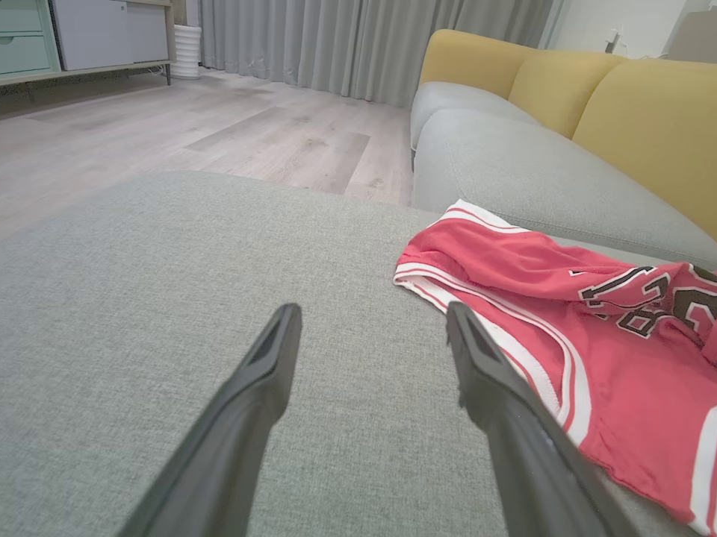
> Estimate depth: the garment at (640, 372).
0.24 metres.
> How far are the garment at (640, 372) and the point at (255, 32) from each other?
4.04 metres.
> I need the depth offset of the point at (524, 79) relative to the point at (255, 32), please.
-1.14 metres.
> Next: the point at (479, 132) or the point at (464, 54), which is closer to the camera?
The point at (479, 132).
